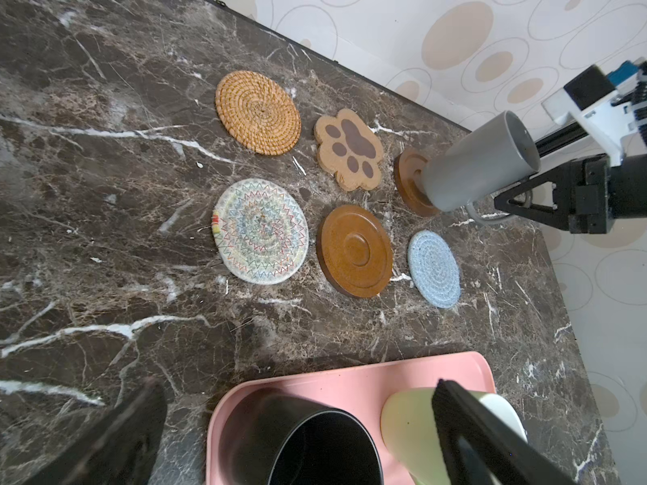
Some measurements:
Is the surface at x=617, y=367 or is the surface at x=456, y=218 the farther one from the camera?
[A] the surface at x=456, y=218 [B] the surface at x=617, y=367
B
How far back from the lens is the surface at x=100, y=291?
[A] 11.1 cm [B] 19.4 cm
B
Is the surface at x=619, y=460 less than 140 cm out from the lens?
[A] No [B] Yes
B
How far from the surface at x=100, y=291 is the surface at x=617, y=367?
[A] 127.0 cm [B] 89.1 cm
B
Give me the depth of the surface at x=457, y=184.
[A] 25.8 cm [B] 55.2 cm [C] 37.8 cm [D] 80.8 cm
C
